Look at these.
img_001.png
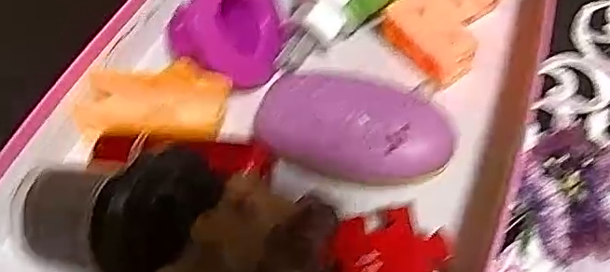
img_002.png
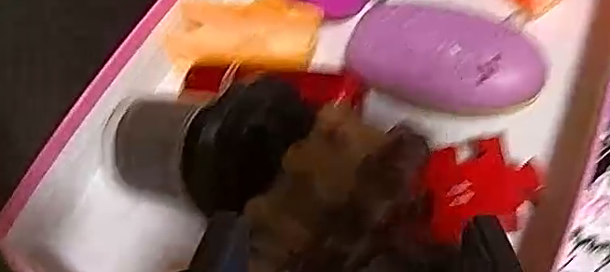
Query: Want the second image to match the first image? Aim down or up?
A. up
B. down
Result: A
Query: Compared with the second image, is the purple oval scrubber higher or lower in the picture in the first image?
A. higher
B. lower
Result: B
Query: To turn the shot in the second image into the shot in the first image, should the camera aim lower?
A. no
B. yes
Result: A
